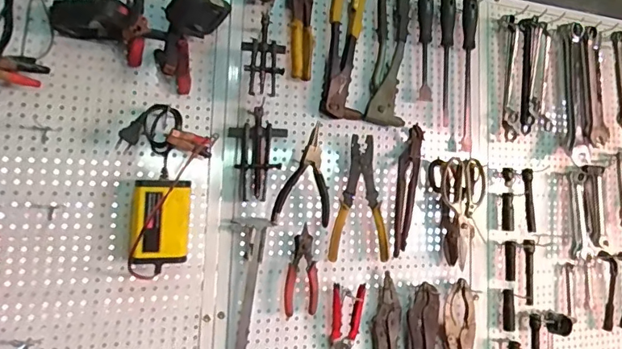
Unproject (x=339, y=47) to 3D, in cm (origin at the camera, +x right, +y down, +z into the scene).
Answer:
(5.3, -23.4, 89.0)

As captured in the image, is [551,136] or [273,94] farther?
[551,136]

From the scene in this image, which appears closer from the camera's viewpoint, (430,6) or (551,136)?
(430,6)

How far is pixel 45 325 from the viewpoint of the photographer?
31.71 inches

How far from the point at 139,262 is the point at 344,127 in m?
0.404

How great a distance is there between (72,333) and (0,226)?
0.189 m

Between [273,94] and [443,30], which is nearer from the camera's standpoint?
[273,94]

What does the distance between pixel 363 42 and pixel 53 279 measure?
642 millimetres

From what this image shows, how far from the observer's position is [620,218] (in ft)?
3.514

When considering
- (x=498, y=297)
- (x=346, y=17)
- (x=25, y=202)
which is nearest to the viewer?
(x=25, y=202)

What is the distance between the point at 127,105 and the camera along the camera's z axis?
832 millimetres

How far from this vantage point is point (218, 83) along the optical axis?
34.40 inches

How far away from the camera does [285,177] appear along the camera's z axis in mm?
892

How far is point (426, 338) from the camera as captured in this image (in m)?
0.907

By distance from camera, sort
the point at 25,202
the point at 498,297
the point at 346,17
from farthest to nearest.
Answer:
the point at 498,297, the point at 346,17, the point at 25,202

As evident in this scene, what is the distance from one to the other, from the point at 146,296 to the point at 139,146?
9.42 inches

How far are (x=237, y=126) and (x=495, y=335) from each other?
66.2cm

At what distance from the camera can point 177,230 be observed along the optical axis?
804 mm

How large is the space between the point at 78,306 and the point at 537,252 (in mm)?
858

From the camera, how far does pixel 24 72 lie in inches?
30.03

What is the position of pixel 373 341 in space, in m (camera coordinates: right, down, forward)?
(0.116, 0.302, 0.916)

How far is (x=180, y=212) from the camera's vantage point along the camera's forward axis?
797mm

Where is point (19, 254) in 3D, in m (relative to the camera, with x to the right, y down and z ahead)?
(-0.428, 0.116, 0.808)
